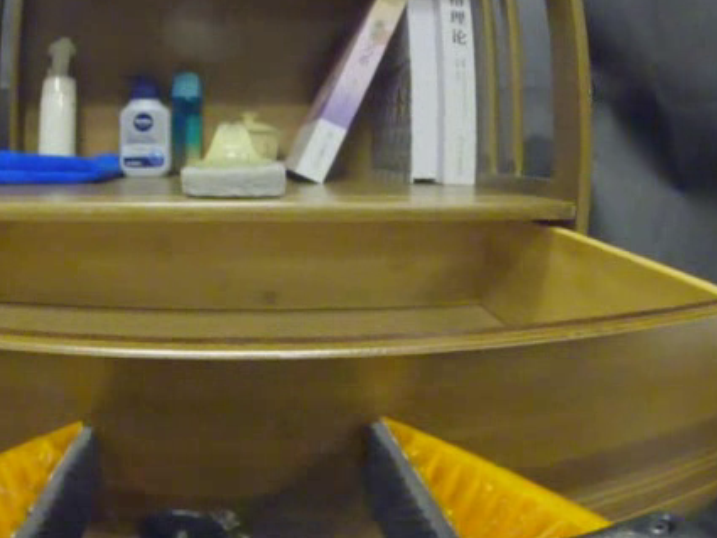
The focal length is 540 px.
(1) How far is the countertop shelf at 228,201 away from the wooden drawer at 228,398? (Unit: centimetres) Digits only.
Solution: 23.1
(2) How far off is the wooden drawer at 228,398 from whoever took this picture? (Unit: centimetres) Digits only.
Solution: 14.2
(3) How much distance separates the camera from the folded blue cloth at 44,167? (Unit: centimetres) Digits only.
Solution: 47.4
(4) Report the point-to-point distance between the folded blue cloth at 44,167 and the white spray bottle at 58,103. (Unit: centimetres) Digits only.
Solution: 13.4
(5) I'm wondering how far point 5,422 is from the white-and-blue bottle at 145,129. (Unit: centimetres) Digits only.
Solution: 53.5
